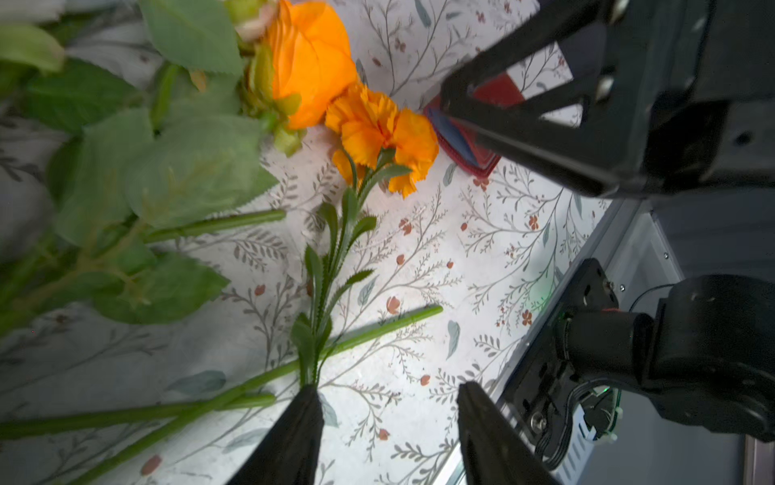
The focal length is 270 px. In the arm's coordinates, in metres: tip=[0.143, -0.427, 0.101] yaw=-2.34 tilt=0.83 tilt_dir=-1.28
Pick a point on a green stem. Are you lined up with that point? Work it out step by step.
Green stem: pixel (235, 393)
Going straight down, the gripper lands at: (325, 360)
Gap right in the image ≈ -0.046 m
Gap up in the image ≈ -0.011 m
Image right, in the arm's axes = (cos(yaw), sin(yaw)) = (cos(-2.34), sin(-2.34)) = (-0.696, -0.718)
Image up, in the arm's axes = (-sin(yaw), cos(yaw)) = (0.718, -0.696)
Move = gap right × image right + gap up × image up = -0.046 × (-0.696, -0.718) + (-0.011) × (0.718, -0.696) = (0.024, 0.041) m
Goal = tip + move = (0.143, -0.427) + (0.024, 0.041) = (0.167, -0.386) m
Distance to move = √(0.024² + 0.041²) = 0.048 m
Lined up (within 0.02 m)? 0.048 ≥ 0.02, so no
